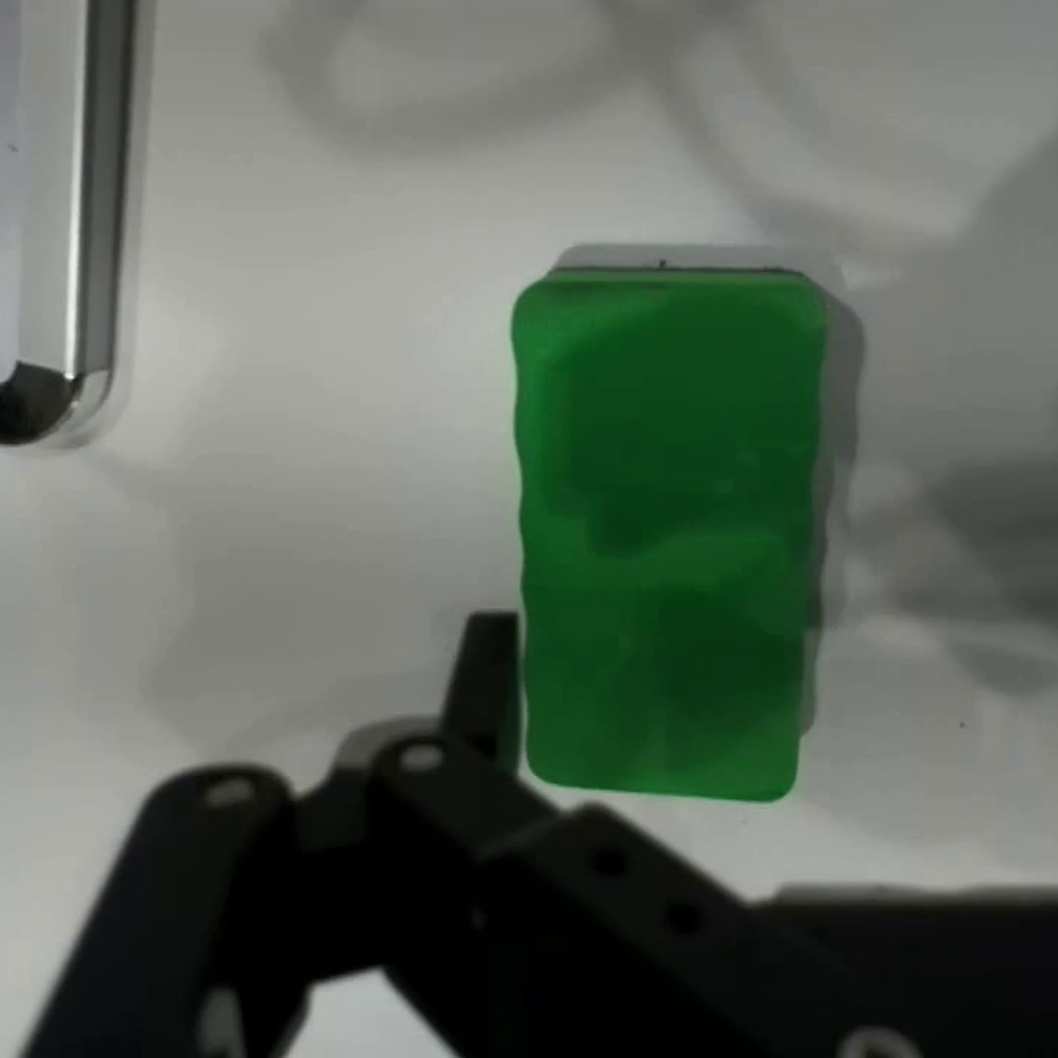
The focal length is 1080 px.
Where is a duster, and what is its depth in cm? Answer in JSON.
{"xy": [669, 544], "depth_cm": 20.1}
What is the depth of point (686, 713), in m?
0.21
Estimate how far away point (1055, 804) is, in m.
0.22
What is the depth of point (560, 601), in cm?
20.8
